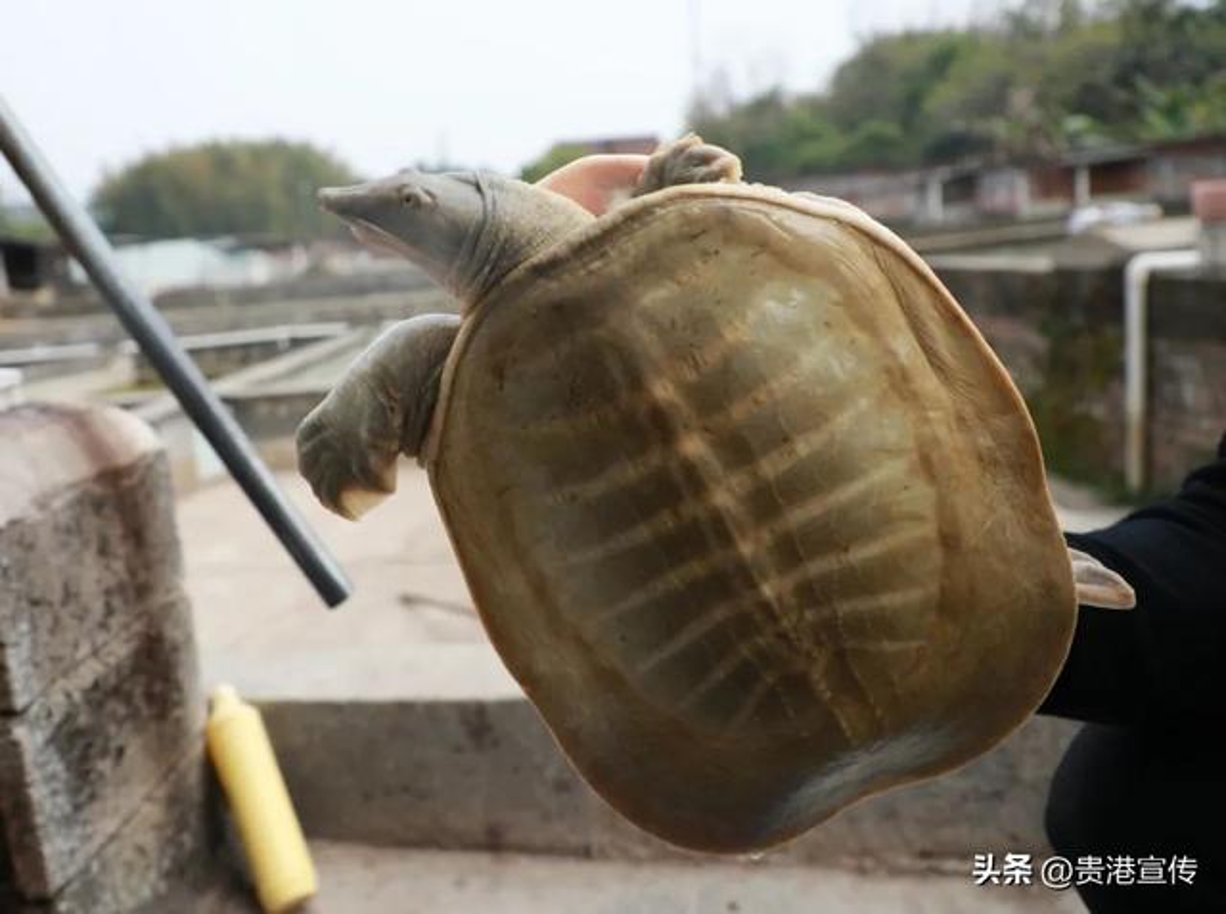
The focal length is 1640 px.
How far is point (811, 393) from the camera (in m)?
1.438
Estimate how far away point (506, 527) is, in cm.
148.6
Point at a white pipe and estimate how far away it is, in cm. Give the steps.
Position in the image: (1140, 351)
Endpoints: (1129, 489), (1154, 251)
Apparent span = √((1154 − 1129)² + (489 − 251)²) = 239 px
True span ≈ 70.0 cm
Distance = focal length × true span / apparent span = 1640 × 70.0 / 239 = 480.3 cm
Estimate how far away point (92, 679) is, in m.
2.125
